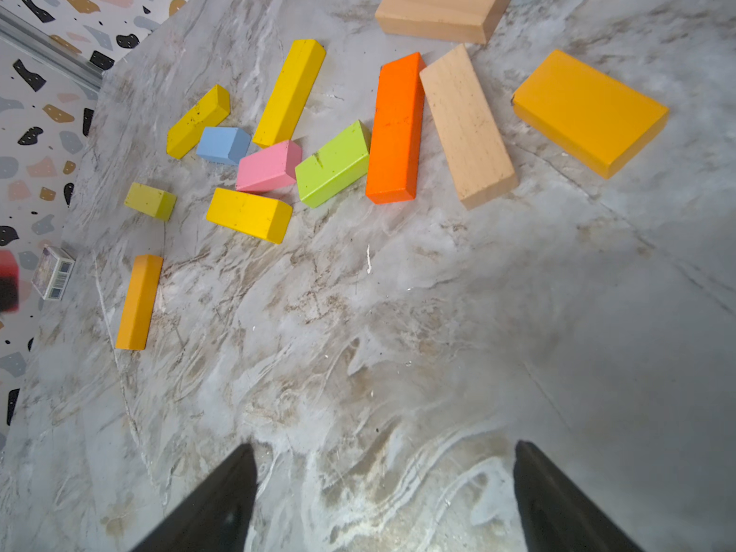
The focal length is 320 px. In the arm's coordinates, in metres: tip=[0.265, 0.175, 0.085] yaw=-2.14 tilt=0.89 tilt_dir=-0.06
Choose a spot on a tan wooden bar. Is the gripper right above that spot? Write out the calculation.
Tan wooden bar: at (470, 127)
Going straight down, the gripper lands at: (463, 429)
Offset right in the picture ≈ 0.018 m
Offset up in the picture ≈ 0.143 m
Picture right, in the arm's axes = (cos(yaw), sin(yaw)) = (cos(-2.14), sin(-2.14)) = (-0.539, -0.842)
Picture up, in the arm's axes = (-sin(yaw), cos(yaw)) = (0.842, -0.539)
Move = offset right × picture right + offset up × picture up = 0.018 × (-0.539, -0.842) + 0.143 × (0.842, -0.539) = (0.111, -0.092) m
New position = tip + move = (0.265, 0.175) + (0.111, -0.092) = (0.376, 0.083) m
Distance to move = √(0.111² + (-0.092)²) = 0.144 m
Lined up (within 0.02 m)? 0.144 ≥ 0.02, so no
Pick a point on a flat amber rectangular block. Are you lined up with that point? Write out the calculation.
Flat amber rectangular block: at (588, 112)
Going straight down, the gripper lands at: (463, 429)
Offset right in the picture ≈ 0.070 m
Offset up in the picture ≈ 0.130 m
Picture right, in the arm's axes = (cos(yaw), sin(yaw)) = (cos(-2.14), sin(-2.14)) = (-0.539, -0.842)
Picture up, in the arm's axes = (-sin(yaw), cos(yaw)) = (0.842, -0.539)
Move = offset right × picture right + offset up × picture up = 0.070 × (-0.539, -0.842) + 0.130 × (0.842, -0.539) = (0.072, -0.129) m
New position = tip + move = (0.265, 0.175) + (0.072, -0.129) = (0.337, 0.046) m
Distance to move = √(0.072² + (-0.129)²) = 0.148 m
Lined up (within 0.02 m)? 0.148 ≥ 0.02, so no
